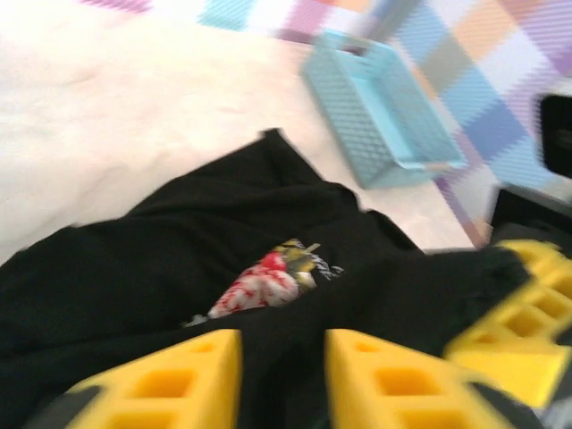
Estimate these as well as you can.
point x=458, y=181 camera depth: 74.2 centimeters
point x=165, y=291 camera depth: 29.6 centimeters
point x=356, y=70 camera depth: 72.4 centimeters
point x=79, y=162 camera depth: 35.7 centimeters
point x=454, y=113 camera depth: 72.5 centimeters
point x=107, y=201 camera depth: 35.3 centimeters
